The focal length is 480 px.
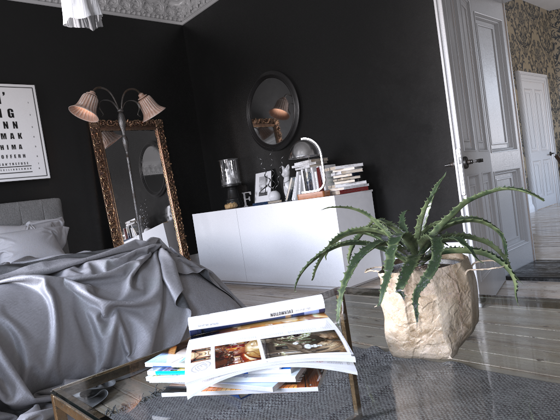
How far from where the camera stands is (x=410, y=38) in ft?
14.1

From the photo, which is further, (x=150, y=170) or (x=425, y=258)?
(x=150, y=170)

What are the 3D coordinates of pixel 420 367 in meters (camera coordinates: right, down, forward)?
(0.29, 0.30, 0.99)

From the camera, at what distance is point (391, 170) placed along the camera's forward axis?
4.63 meters

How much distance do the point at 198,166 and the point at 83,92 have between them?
177 cm

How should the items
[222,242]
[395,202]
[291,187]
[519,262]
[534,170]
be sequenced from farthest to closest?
[534,170], [222,242], [291,187], [395,202], [519,262]

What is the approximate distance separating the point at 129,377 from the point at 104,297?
2.02m

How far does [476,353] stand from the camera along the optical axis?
102cm

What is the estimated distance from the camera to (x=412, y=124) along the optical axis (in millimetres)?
4400

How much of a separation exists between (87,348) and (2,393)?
1.74ft

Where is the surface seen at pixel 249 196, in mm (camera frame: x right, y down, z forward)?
(-400, -306, 6277)

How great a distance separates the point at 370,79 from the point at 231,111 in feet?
7.28

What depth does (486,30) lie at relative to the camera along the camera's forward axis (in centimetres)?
420

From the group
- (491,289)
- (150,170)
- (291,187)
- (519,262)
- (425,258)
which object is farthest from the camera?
(150,170)

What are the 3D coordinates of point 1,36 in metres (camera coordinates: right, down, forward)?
(-3.03, -2.00, 5.28)

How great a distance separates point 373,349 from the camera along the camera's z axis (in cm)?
114

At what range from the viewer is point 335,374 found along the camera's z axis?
1021mm

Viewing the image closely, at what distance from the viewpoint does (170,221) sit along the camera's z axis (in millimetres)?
6353

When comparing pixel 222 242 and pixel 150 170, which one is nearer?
pixel 222 242

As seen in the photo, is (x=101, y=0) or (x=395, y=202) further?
(x=101, y=0)

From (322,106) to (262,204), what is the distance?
1217mm

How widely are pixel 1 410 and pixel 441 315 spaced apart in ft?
8.39

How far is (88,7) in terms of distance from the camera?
84.4 inches
